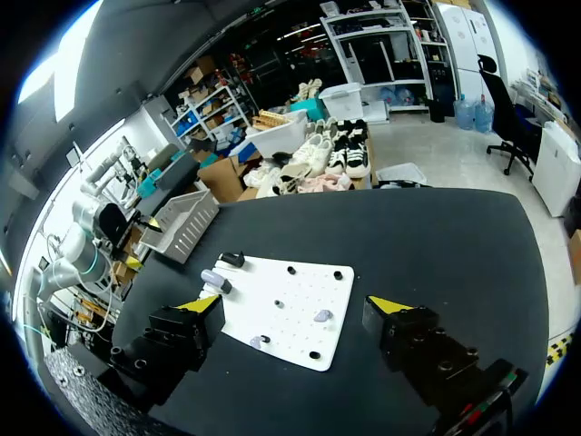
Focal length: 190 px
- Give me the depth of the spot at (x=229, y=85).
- 2.600 metres.
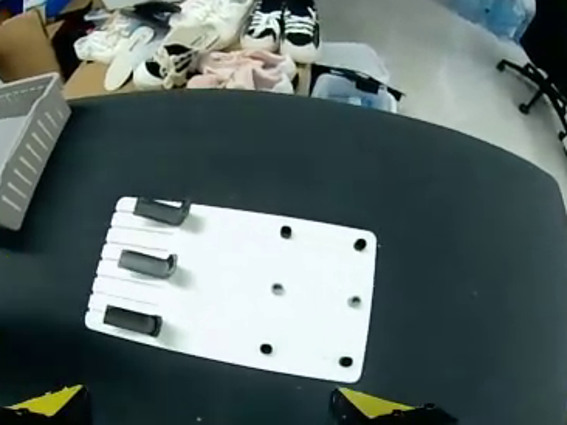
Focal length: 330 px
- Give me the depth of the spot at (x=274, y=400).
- 0.283 metres.
